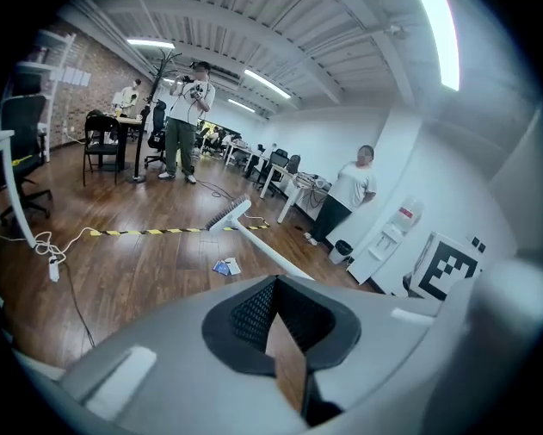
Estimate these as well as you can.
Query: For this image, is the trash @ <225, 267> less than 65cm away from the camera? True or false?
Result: False.
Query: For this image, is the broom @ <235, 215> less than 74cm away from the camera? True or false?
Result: True.
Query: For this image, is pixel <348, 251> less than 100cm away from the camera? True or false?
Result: False.
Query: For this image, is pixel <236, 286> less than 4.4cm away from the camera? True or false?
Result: False.
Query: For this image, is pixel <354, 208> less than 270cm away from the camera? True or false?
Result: True.
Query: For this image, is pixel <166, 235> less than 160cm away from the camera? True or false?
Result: True.
